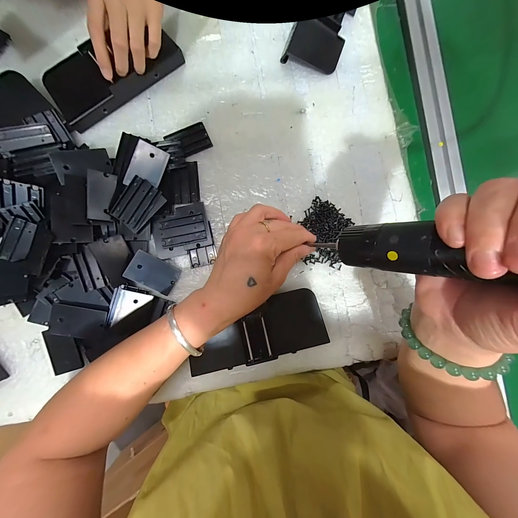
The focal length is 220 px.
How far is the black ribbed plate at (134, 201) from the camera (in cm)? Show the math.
Opposite edges: (152, 185), (121, 224)
True size: about 5.8 cm
Size in the image = sqrt((152 - 121)^2 + (224 - 185)^2) = 50 px
Distance = focal length * true size / size in the image = 220 * 5.8 / 50 = 25.5 cm
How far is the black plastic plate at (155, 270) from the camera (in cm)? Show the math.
Opposite edges: (129, 262), (174, 285)
True size: about 6.1 cm
Size in the image = sqrt((174 - 129)^2 + (285 - 262)^2) = 51 px
Distance = focal length * true size / size in the image = 220 * 6.1 / 51 = 26.3 cm
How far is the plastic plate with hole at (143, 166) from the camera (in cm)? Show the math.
Opposite edges: (144, 140), (126, 185)
True size: about 5.8 cm
Size in the image = sqrt((144 - 126)^2 + (185 - 140)^2) = 48 px
Distance = focal length * true size / size in the image = 220 * 5.8 / 48 = 26.6 cm
